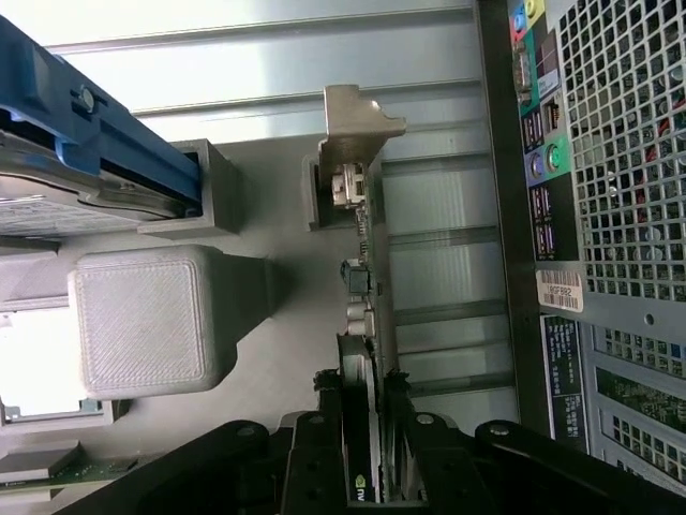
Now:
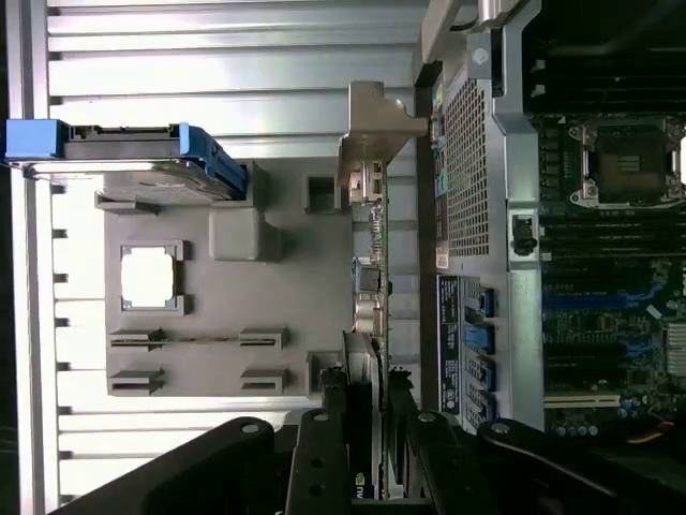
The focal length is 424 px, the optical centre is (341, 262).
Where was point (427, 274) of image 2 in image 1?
[523, 314]
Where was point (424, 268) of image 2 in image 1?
[518, 305]
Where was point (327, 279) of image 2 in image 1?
hidden
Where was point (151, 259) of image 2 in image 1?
[49, 328]
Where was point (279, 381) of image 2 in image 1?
out of view
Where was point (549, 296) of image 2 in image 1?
out of view
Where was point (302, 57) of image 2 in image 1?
out of view
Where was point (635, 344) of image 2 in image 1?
out of view
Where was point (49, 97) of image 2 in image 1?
out of view
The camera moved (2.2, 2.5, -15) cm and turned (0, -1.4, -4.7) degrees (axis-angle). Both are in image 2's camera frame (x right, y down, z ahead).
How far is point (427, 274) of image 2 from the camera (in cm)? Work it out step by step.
Match in image 1: (523, 314)
Lens distortion: small
Without the rotation = (523, 314) rotated by (0, 1.4, 4.7) degrees = (530, 330)
Shift in x = 530 − 427 = 103 px
Pixels from centre = 530 − 341 = 189 px
Depth = (focal length × move right − pixels from centre × move ahead) / shift = (424 × 2.2 − 189 × (-15)) / 103 = (932.8 − (-2835)) / 103 = 3767.8 / 103 = 36.6 cm
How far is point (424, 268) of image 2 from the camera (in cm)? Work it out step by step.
Match in image 1: (518, 305)
Lens distortion: small
Without the rotation = (518, 305) rotated by (0, 1.4, 4.7) degrees = (526, 320)
Shift in x = 526 − 424 = 102 px
Pixels from centre = 526 − 341 = 185 px
Depth = (focal length × move right − pixels from centre × move ahead) / shift = (424 × 2.2 − 185 × (-15)) / 102 = (932.8 − (-2775)) / 102 = 3707.8 / 102 = 36.4 cm
